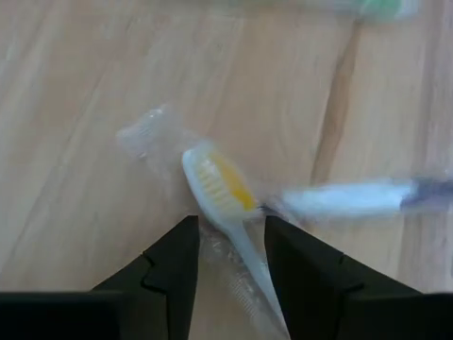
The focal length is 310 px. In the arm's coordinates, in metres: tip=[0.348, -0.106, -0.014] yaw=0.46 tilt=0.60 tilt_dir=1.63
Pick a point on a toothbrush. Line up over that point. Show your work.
Toothbrush: pixel (226, 199)
Spot straight below the gripper: (228, 226)
Offset right in the image ≈ -0.004 m
Offset up in the image ≈ 0.008 m
Image right, in the arm's axes = (cos(yaw), sin(yaw)) = (cos(0.46), sin(0.46)) = (0.896, 0.444)
Image up, in the arm's axes = (-sin(yaw), cos(yaw)) = (-0.444, 0.896)
Move = offset right × image right + offset up × image up = -0.004 × (0.896, 0.444) + 0.008 × (-0.444, 0.896) = (-0.007, 0.005) m
Goal = tip + move = (0.348, -0.106) + (-0.007, 0.005) = (0.341, -0.101) m
Distance to move = √((-0.007)² + 0.005²) = 0.009 m
Lined up already (within 0.02 m)? 0.009 < 0.02, so yes
